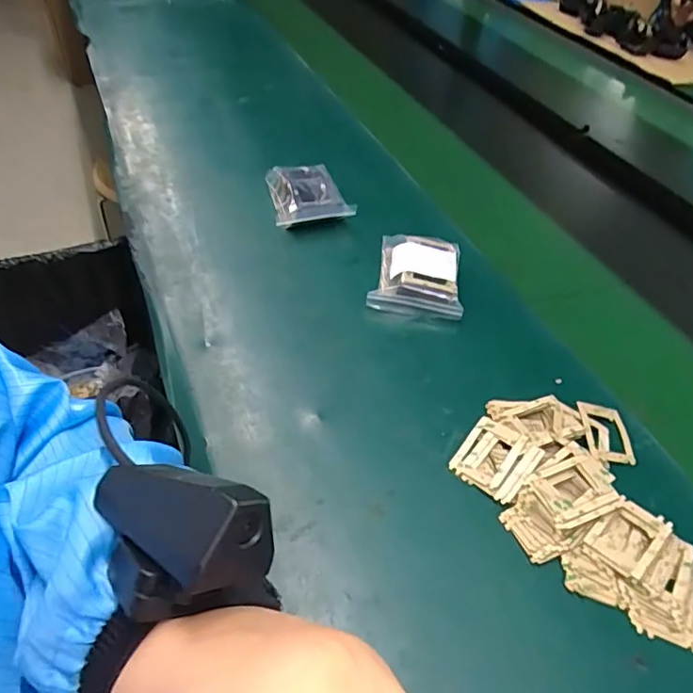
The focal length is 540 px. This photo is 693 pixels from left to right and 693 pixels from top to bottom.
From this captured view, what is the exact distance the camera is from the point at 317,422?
43.5cm

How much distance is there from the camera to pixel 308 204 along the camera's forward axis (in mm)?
590

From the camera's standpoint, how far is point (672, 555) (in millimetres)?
365

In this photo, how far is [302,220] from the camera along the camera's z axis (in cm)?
59.5

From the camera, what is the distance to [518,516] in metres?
0.38

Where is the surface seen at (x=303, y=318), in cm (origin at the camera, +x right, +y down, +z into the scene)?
(-4.2, -2.7, 52.5)

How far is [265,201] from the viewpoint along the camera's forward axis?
2.134 feet

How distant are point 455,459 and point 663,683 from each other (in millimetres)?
180

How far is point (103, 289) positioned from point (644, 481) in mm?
768

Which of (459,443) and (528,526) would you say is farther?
(459,443)

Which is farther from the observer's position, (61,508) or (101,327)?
(101,327)

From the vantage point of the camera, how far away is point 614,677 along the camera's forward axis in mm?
321

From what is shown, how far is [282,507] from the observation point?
0.38 m

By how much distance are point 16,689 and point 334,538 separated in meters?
0.20

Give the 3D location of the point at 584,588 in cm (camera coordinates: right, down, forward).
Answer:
(15.5, 15.7, 35.3)

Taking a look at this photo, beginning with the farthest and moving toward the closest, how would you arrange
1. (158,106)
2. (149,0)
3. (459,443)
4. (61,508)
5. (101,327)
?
(149,0), (101,327), (158,106), (459,443), (61,508)

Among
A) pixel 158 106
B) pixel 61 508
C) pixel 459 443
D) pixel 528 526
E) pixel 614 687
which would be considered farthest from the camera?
pixel 158 106

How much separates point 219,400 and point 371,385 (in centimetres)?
12.8

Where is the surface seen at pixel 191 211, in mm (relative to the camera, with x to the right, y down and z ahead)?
(-181, -158, 632)

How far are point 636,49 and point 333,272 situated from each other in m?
0.87

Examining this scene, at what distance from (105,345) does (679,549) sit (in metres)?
0.82

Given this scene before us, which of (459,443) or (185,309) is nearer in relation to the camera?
(459,443)

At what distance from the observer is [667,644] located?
1.099ft
